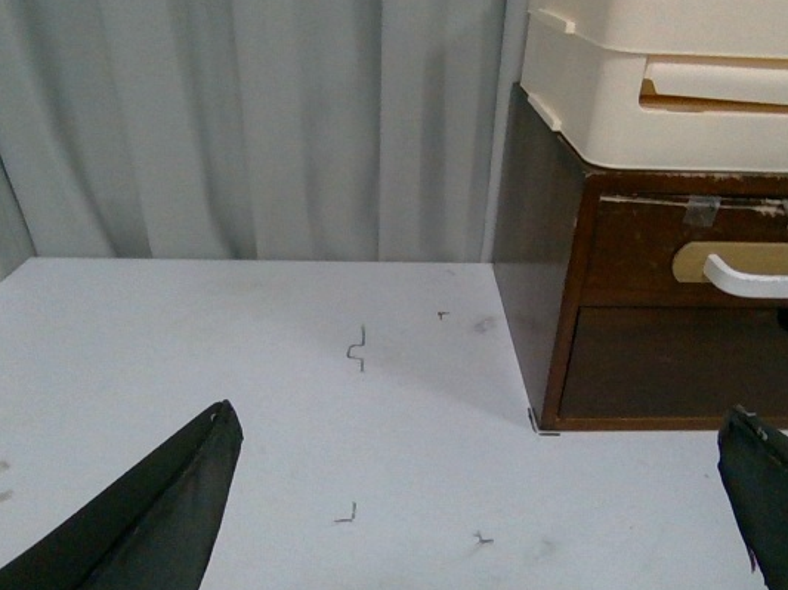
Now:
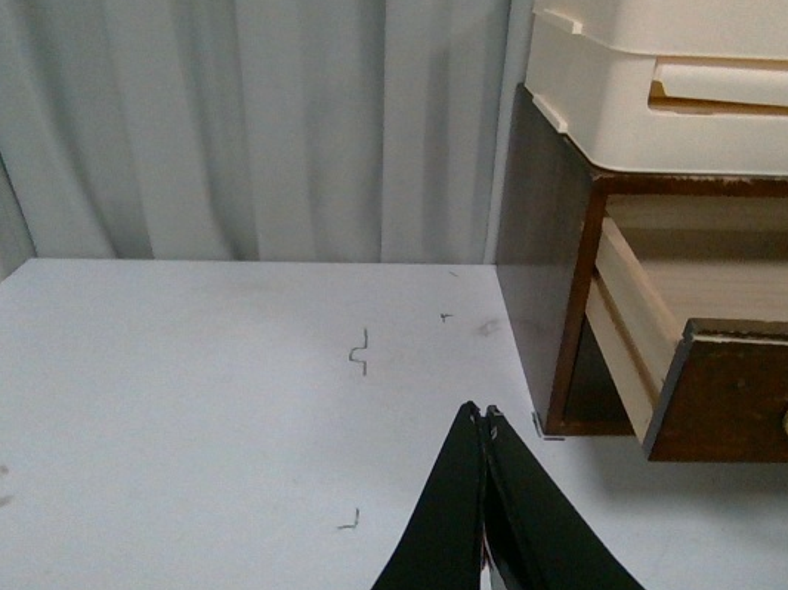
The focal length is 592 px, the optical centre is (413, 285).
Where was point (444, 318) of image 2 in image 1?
[441, 316]
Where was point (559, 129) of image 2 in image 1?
[553, 127]
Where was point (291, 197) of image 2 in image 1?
[289, 196]
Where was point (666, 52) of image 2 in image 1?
[656, 51]
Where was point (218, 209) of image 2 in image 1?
[216, 208]
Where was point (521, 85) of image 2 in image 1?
[516, 84]
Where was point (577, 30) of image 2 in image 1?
[569, 29]
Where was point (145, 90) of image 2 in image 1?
[143, 90]
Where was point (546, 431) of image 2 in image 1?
[541, 426]
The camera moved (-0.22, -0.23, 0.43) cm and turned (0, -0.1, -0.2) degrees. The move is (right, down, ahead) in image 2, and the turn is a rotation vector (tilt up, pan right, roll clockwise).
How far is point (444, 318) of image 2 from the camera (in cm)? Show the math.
In image 1: (441, 316)
Lens distortion: small
With the camera's turn undone = (441, 316) rotated by (0, 0.1, 0.2) degrees = (442, 316)
Disparity in x = 442 - 444 = -2 px, too small to triangulate
Depth ≈ 61.4 cm
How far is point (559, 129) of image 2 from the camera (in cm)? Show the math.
In image 1: (553, 127)
Lens distortion: small
With the camera's turn undone = (553, 127) rotated by (0, 0.1, 0.2) degrees = (555, 127)
Disparity in x = 555 - 559 = -4 px, too small to triangulate
Depth ≈ 42.0 cm
